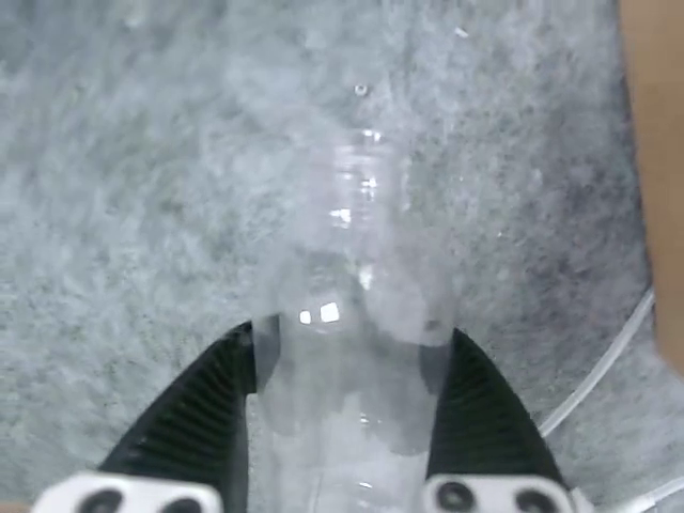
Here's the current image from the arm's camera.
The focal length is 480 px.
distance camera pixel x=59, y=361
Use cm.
About 13.4 cm
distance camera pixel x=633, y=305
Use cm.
About 14.2 cm
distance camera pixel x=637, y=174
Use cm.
About 12.7 cm
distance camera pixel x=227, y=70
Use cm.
About 11.0 cm
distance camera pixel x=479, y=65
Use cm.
About 11.4 cm
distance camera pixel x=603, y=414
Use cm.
About 15.5 cm
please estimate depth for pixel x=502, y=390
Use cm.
About 10.2 cm
